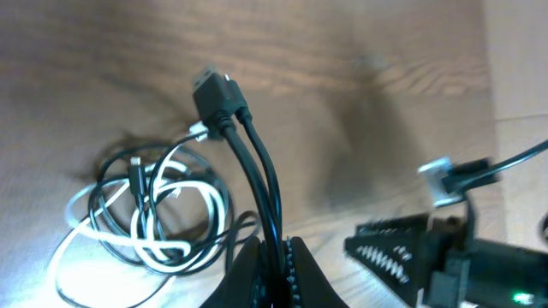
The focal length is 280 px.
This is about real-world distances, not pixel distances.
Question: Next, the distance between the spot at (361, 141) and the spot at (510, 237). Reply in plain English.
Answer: A string stretched from the spot at (361, 141) to the spot at (510, 237) would measure 64.1 cm.

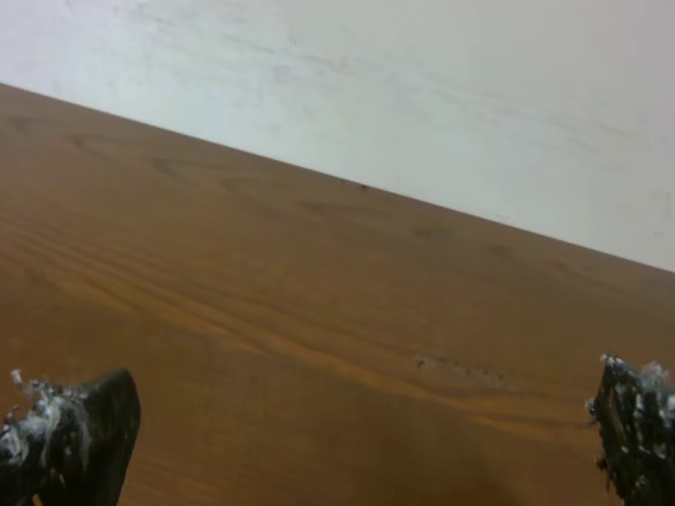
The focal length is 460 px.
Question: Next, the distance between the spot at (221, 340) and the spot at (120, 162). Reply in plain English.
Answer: A string stretched from the spot at (221, 340) to the spot at (120, 162) would measure 30.7 cm.

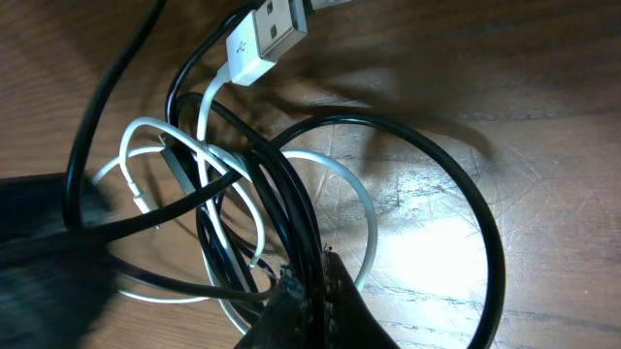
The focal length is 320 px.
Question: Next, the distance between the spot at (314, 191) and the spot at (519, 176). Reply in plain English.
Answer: A string stretched from the spot at (314, 191) to the spot at (519, 176) would measure 7.3 cm.

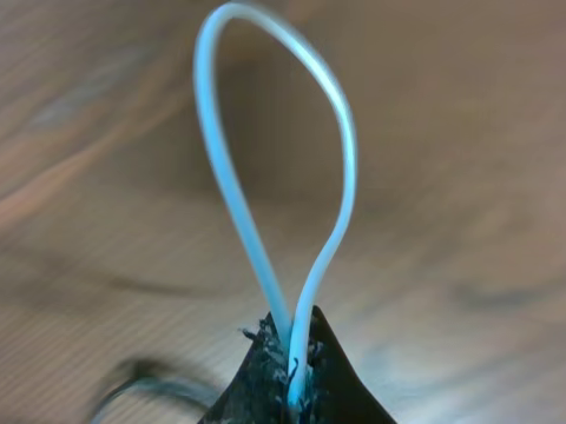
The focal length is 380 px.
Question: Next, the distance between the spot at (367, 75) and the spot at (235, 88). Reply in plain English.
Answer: A string stretched from the spot at (367, 75) to the spot at (235, 88) would measure 8.0 cm.

